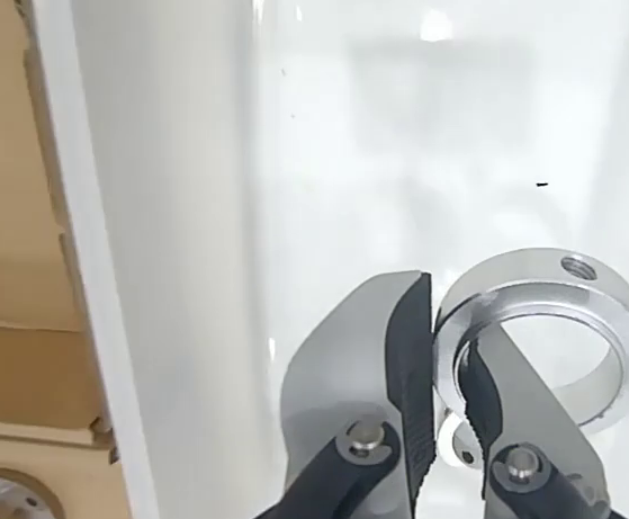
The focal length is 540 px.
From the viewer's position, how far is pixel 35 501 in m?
0.320

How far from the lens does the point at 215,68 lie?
0.223m

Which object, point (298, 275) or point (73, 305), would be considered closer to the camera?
point (298, 275)

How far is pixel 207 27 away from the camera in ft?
0.718

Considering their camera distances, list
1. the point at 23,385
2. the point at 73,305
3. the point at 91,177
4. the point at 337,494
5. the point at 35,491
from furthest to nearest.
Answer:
the point at 35,491, the point at 73,305, the point at 23,385, the point at 91,177, the point at 337,494

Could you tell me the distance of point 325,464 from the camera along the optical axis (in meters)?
0.087

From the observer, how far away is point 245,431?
276mm

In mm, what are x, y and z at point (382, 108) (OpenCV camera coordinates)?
(26, -58, 213)

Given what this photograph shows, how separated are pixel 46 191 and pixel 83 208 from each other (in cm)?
12.4

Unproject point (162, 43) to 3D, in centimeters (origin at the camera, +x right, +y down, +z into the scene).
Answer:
(-5.4, -7.9, 22.3)

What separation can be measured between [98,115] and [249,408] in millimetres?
166

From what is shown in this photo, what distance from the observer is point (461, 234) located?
220 mm

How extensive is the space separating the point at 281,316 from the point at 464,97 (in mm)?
122

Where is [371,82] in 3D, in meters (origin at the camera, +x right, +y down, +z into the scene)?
(0.022, -0.066, 0.211)

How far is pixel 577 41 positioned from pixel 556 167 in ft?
0.149

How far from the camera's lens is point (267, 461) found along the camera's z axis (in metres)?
0.281

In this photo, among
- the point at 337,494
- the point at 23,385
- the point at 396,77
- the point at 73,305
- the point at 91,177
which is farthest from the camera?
the point at 73,305

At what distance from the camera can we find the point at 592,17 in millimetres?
184

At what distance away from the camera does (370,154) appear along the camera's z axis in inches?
8.63

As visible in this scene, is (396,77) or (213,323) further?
(213,323)

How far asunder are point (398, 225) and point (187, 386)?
126 millimetres

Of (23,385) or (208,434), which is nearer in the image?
(23,385)

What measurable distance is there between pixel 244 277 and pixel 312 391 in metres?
0.151
